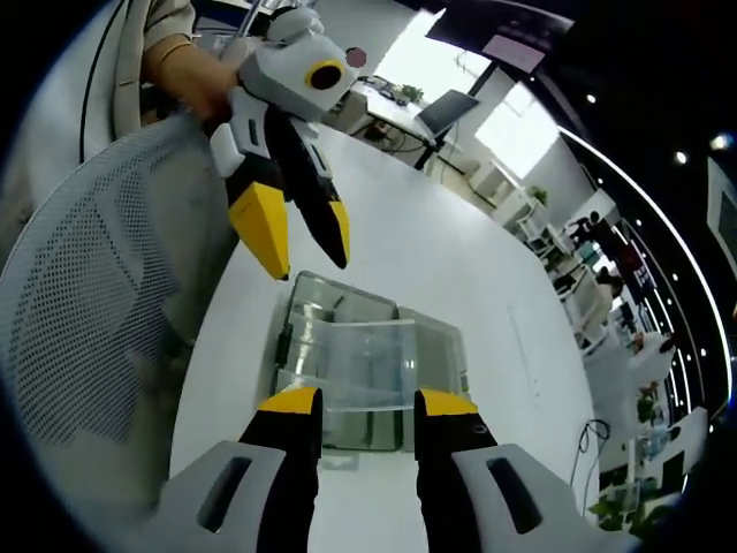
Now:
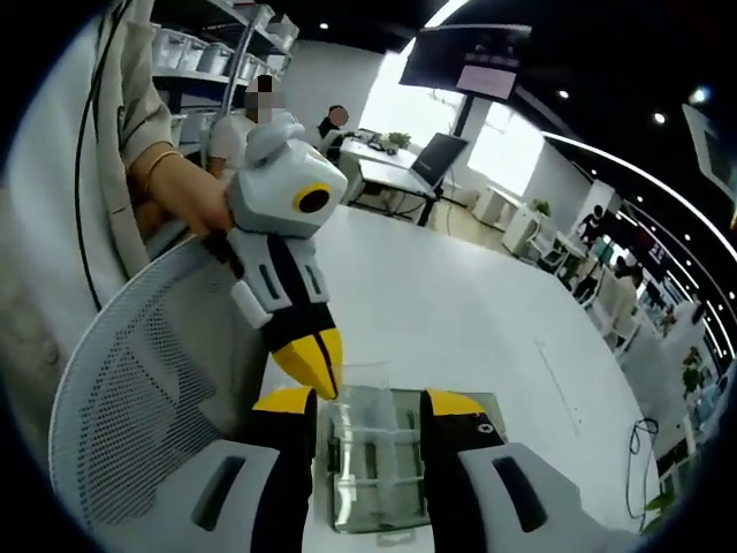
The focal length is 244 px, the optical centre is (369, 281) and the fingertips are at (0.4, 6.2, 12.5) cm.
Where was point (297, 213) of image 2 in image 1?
[306, 87]
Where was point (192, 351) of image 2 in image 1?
[164, 237]
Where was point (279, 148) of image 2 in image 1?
[300, 32]
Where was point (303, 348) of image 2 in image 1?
[265, 196]
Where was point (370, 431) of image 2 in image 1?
[327, 332]
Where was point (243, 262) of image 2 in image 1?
[234, 109]
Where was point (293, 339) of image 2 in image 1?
[256, 180]
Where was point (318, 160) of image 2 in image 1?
[336, 46]
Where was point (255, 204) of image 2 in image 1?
[266, 67]
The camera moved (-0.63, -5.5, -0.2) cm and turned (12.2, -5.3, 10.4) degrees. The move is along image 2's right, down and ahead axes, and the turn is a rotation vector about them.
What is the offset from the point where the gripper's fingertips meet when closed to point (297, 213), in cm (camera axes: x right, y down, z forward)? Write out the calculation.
Match in image 1: (306, 87)
Lens distortion: too large to triangulate
Estimated depth ≈ 15.9 cm
Right of the camera ≈ -4.9 cm
Down from the camera ≈ -4.7 cm
From the fingertips = (right, down, depth) - fingertips = (-4.9, -4.7, 15.9) - (0.4, 6.2, 12.5) = (-5.3, -10.9, 3.4) cm
Would closing now pinch that exact spot? no
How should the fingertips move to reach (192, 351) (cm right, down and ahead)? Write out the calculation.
Match in image 1: (164, 237)
Lens distortion: too large to triangulate
Estimated depth ≈ 19.1 cm
Right of the camera ≈ -17.7 cm
Down from the camera ≈ 7.0 cm
From the fingertips = (right, down, depth) - fingertips = (-17.7, 7.0, 19.1) - (0.4, 6.2, 12.5) = (-18.1, 0.8, 6.6) cm
Would closing now pinch that exact spot? no
